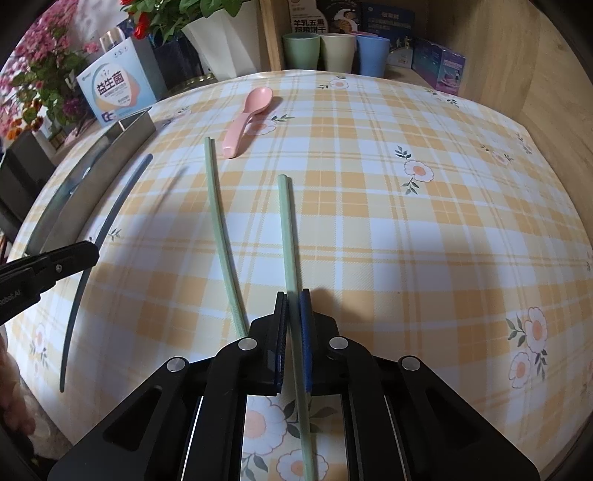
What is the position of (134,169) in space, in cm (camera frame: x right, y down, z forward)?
(-20.2, -9.8, 23.0)

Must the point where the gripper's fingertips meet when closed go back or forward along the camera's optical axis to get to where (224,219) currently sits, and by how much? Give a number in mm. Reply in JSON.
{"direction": "forward", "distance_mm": 37}

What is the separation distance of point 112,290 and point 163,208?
86mm

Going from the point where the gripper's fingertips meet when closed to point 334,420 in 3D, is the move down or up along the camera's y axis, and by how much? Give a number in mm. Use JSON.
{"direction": "down", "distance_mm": 54}

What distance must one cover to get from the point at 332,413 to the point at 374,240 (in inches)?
4.29

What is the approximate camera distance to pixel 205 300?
13.4 cm

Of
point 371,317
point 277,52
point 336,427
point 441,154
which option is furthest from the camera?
point 277,52

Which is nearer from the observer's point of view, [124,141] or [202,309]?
[202,309]

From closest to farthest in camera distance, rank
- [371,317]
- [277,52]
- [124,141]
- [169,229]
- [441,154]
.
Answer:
[371,317] → [169,229] → [441,154] → [124,141] → [277,52]

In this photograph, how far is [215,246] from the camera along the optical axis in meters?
0.15

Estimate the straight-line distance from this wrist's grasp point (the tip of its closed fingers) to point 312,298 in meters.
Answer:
0.01

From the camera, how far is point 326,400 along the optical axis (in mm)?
98

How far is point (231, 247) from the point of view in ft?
0.50

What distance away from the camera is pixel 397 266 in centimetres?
13.4

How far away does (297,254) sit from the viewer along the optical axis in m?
0.15

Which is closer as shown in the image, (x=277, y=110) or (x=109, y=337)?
(x=109, y=337)

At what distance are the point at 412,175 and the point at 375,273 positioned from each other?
106 millimetres

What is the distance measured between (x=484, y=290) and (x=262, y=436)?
0.547ft

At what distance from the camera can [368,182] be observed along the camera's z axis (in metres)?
0.17

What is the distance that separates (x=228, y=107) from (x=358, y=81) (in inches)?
8.63

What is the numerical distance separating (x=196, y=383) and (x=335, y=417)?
7.6cm

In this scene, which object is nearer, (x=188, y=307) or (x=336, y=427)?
(x=336, y=427)

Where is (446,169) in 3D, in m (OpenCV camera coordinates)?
(0.151, -0.075, 0.179)

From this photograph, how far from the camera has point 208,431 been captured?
0.125 ft

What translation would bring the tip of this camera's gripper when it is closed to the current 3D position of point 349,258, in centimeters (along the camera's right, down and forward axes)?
(3.4, -2.8, 1.1)

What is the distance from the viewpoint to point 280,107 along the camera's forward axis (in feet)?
0.86

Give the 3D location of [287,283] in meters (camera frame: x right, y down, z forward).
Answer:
(-0.003, 0.022, 0.135)
